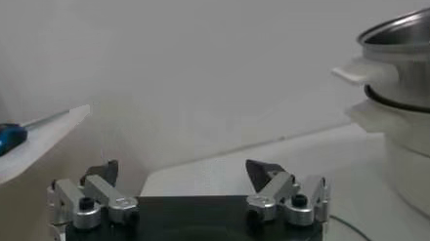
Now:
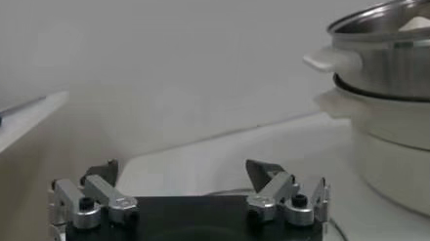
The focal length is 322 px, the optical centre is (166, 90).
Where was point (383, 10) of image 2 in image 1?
[416, 18]
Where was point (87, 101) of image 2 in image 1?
[108, 114]
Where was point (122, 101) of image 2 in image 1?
[143, 114]
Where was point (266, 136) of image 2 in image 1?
[291, 148]
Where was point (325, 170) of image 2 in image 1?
[358, 185]
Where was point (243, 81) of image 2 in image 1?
[266, 92]
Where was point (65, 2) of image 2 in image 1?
[87, 16]
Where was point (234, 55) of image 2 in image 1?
[256, 66]
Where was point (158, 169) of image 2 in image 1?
[181, 182]
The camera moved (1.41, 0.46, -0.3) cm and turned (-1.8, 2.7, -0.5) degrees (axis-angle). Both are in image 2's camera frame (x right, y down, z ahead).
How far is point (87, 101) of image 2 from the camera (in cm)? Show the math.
Match in image 1: (108, 114)
Lens distortion: small
Without the rotation = (108, 114) rotated by (1.8, -2.7, 0.5) degrees = (92, 103)
Shift in x = 92 − 87 = 5 px, too small to triangulate
Depth by eye ≈ 76.3 cm
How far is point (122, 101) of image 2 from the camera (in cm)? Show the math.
Match in image 1: (143, 114)
Lens distortion: small
Without the rotation = (143, 114) rotated by (1.8, -2.7, 0.5) degrees = (128, 104)
Shift in x = 128 − 122 = 6 px, too small to triangulate
Depth by eye ≈ 75.5 cm
